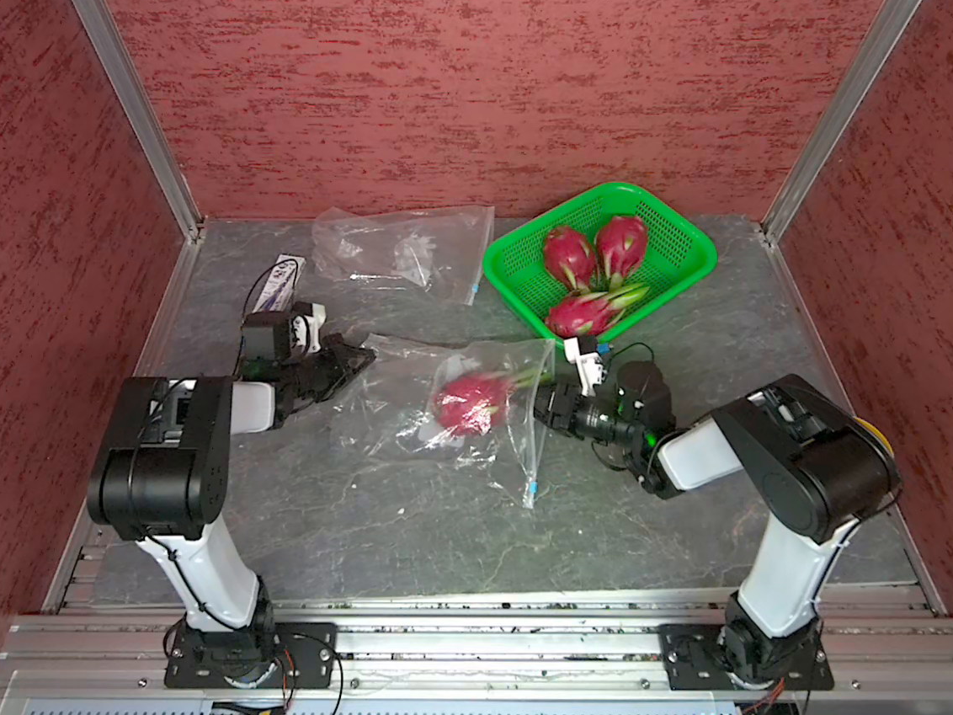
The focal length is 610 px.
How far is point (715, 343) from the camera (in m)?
1.060
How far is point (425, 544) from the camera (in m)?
0.845
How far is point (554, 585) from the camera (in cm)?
81.5
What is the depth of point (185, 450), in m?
0.507
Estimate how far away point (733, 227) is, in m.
1.240
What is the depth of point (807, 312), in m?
1.165
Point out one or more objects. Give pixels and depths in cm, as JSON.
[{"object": "aluminium rail frame", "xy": [439, 645], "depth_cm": 77.2}, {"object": "green plastic basket", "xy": [679, 253], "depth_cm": 113.0}]
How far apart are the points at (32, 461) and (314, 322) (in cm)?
40.6
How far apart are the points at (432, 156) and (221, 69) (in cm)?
38.4
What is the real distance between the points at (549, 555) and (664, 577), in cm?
15.5
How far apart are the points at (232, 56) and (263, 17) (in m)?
0.095
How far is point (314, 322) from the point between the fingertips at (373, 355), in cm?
10.9
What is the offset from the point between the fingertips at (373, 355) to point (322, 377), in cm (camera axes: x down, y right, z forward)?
1.9, -5.9, -10.2
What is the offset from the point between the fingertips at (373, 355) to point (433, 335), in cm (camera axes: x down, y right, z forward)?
-2.4, 9.2, 9.3
